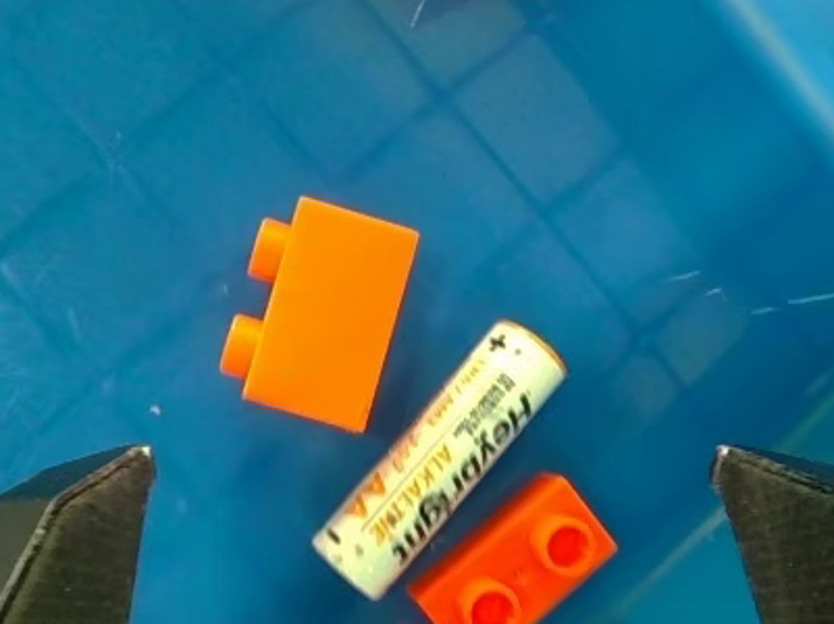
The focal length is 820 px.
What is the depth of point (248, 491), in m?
0.15
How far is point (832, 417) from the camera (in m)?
0.16
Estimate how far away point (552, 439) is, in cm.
15.7
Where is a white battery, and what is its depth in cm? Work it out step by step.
Position in the image: (510, 375)
Endpoints: (341, 574), (541, 340)
Span in the image = sqrt((541 - 341)**2 + (574 - 340)**2) = 308 px
True span ~ 5.2 cm
Distance from the camera = focal length * true span / span in the image = 820 * 5.2 / 308 = 13.8 cm
